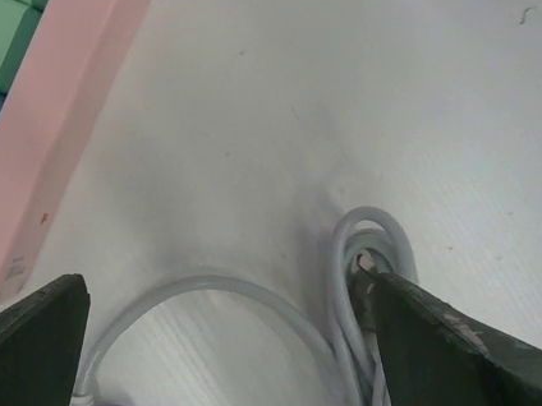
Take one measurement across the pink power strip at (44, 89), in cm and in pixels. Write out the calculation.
Real span: about 4.1 cm
Edges: (16, 77), (97, 113)
Span in the image = sqrt((97 - 16)^2 + (113 - 77)^2) = 89 px
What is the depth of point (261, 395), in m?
0.282
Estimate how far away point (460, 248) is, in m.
0.277
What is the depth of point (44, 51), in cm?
23.0
